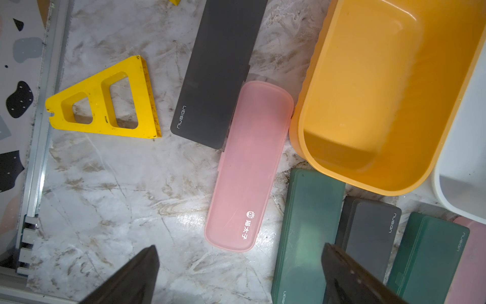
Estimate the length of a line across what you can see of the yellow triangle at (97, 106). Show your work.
Physical size ≈ 12.5 cm
Edges: (49, 117), (152, 95)
Apparent size = √((152 − 49)² + (117 − 95)²) = 105 px
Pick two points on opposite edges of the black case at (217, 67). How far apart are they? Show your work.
Physical size ≈ 7.1 cm
Edges: (189, 59), (247, 76)
Apparent size = √((247 − 189)² + (76 − 59)²) = 60 px
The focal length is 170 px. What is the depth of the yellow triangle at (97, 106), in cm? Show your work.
Depth = focal length × physical size / apparent size = 170 × 12.5 / 105 = 20.2 cm
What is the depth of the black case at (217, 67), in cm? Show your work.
Depth = focal length × physical size / apparent size = 170 × 7.1 / 60 = 20.1 cm
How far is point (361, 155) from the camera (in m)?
0.25
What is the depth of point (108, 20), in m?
0.22
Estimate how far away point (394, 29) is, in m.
0.23
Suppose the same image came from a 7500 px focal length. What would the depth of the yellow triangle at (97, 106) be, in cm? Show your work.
Depth = focal length × physical size / apparent size = 7500 × 12.5 / 105 = 892.9 cm
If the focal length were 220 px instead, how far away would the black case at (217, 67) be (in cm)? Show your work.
Depth = focal length × physical size / apparent size = 220 × 7.1 / 60 = 26.0 cm
